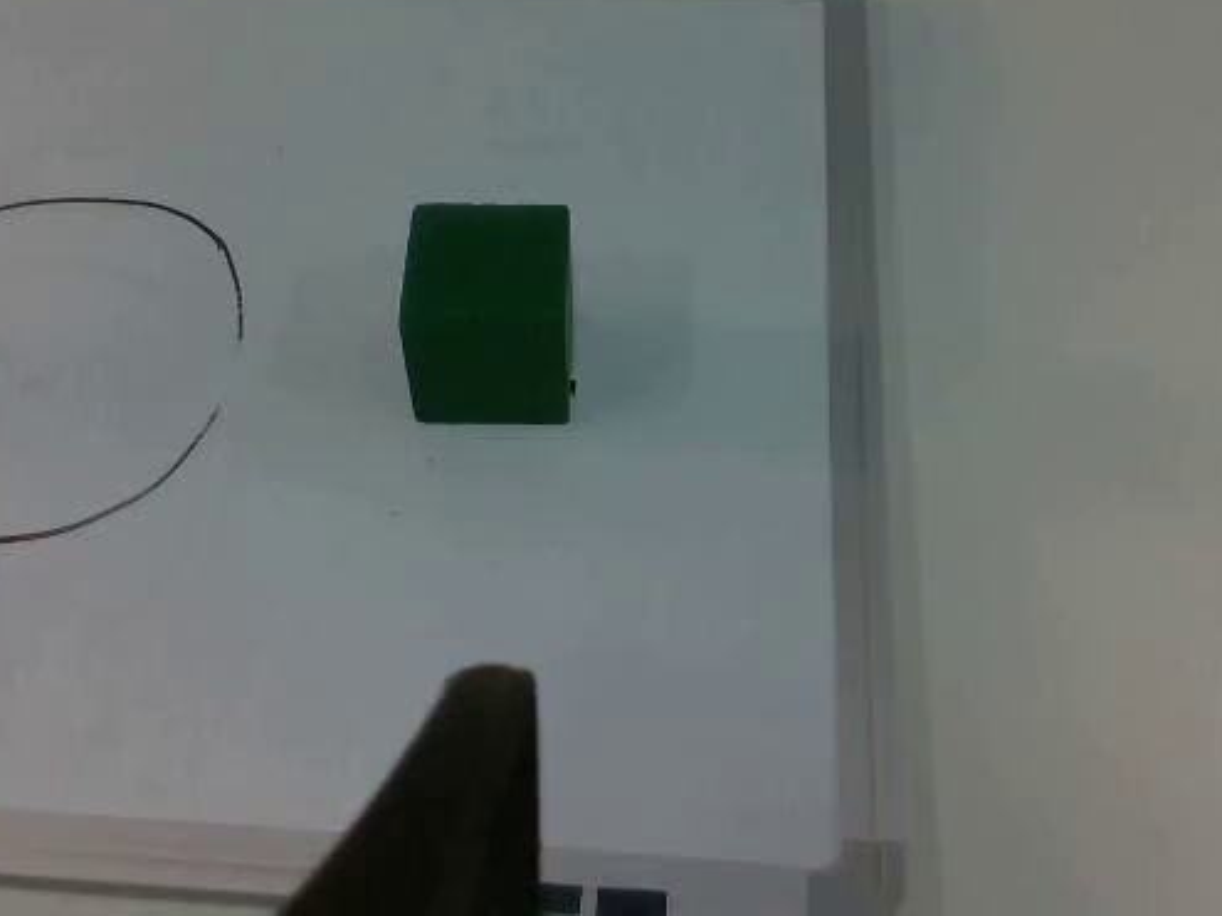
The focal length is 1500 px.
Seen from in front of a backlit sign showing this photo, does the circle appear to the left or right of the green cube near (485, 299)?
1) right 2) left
2)
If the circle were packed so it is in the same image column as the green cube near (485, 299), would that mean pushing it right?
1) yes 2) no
1)
